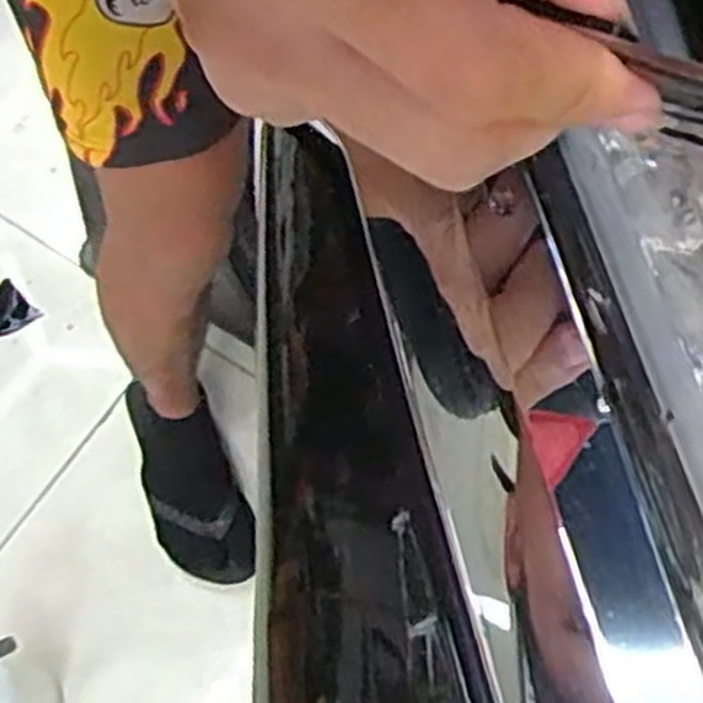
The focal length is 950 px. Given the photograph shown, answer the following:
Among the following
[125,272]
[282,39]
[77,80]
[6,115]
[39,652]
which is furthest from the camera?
[6,115]

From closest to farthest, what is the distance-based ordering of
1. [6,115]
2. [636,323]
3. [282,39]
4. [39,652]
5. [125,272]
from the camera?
1. [282,39]
2. [636,323]
3. [125,272]
4. [39,652]
5. [6,115]

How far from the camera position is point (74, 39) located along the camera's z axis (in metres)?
0.561

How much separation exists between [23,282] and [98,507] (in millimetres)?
335

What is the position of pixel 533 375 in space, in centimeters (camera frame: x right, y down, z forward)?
(5.2, 0.7, 27.6)

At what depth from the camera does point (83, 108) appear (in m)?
0.608

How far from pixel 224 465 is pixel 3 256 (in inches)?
17.28

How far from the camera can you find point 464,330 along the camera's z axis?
0.919 feet

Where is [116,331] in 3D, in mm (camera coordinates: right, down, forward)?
(-229, -19, 920)

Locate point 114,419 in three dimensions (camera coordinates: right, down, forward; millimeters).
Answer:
(-304, 86, 1211)

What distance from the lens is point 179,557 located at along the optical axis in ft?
3.635

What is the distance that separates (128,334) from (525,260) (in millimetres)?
669

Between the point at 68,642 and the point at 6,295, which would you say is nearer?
the point at 68,642

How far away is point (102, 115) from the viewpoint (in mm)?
609

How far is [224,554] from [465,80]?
0.977 meters

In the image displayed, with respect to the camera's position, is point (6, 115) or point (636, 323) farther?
point (6, 115)

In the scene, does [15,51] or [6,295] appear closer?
[6,295]

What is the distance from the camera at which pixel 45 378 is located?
1242 mm

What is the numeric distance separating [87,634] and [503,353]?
3.129 ft

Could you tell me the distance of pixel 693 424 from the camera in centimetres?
20.0

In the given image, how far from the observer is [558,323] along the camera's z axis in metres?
0.278

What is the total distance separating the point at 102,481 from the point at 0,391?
0.191 meters

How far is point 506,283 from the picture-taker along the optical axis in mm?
281
